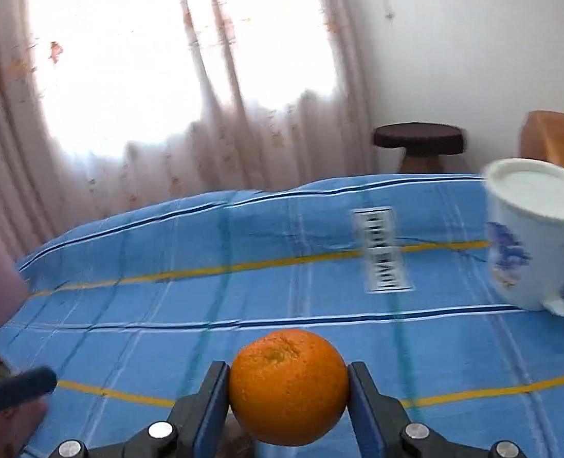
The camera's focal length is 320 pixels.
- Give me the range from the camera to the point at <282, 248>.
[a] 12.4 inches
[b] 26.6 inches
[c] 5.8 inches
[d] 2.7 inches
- a
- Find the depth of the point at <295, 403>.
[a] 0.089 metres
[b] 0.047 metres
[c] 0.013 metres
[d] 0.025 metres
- a
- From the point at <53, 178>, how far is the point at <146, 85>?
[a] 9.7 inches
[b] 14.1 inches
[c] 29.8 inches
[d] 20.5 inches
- d
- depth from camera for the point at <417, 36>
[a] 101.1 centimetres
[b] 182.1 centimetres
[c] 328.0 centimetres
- b
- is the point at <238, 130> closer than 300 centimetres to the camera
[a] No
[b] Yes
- b
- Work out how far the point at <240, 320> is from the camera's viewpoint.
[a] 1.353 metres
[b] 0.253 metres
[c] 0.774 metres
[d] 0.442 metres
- b
